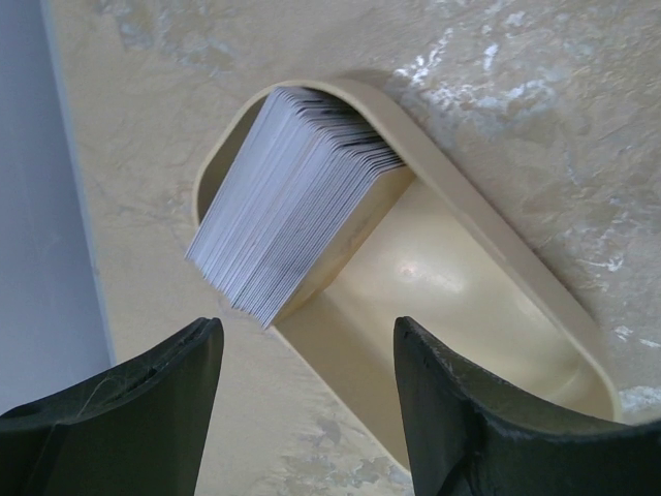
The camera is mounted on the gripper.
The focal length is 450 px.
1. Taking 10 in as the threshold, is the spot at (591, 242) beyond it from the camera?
no
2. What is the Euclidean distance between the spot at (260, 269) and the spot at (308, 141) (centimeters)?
About 5.4 cm apart.
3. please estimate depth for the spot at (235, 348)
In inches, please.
Its depth is about 11.1 in.
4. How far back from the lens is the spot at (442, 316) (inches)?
Around 8.3 in.
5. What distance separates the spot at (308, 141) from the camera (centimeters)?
That's 14.4 cm.
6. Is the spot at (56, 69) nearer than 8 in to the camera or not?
no
